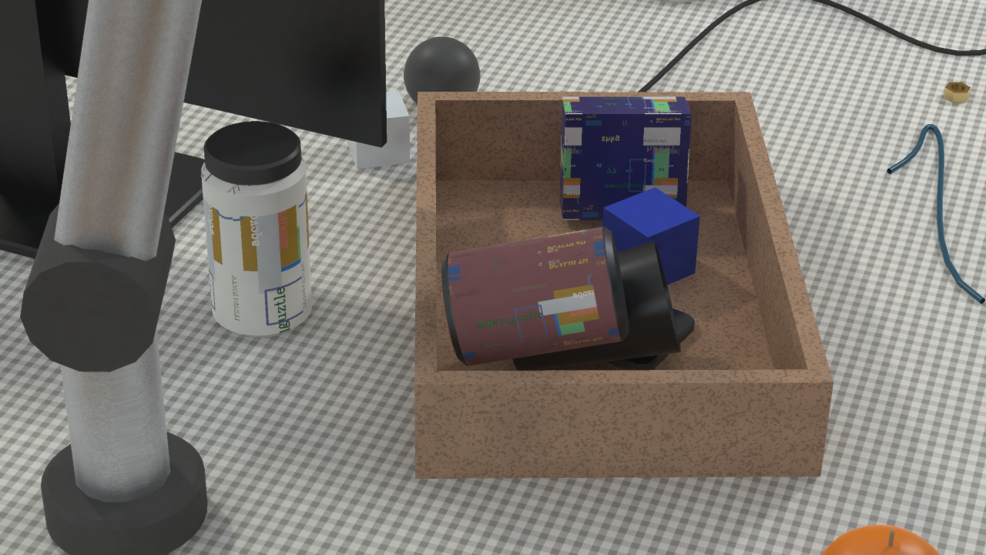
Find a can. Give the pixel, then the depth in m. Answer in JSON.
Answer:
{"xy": [534, 297], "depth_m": 1.225}

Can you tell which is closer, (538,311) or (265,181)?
(538,311)

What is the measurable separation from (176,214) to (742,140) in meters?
0.43

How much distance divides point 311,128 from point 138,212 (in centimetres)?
33.9

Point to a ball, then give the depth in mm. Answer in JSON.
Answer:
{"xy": [441, 68], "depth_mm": 1609}

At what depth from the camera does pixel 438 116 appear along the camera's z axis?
1523mm

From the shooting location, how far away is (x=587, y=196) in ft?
4.89

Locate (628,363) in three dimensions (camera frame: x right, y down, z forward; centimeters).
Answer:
(9.3, 5.9, 134.2)

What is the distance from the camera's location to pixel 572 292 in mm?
1222

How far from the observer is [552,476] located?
1.25 meters

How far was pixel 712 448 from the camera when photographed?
1244 mm

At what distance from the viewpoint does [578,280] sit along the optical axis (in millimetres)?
1222

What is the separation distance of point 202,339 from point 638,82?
0.51 meters

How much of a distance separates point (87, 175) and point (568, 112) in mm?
499

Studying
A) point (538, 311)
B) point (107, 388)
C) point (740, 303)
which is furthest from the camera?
point (740, 303)

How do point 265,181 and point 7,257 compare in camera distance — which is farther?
point 7,257

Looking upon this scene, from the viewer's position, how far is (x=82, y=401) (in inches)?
44.71

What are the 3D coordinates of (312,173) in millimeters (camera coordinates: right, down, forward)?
(-144, -83, 1567)

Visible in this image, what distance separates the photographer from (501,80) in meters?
1.70
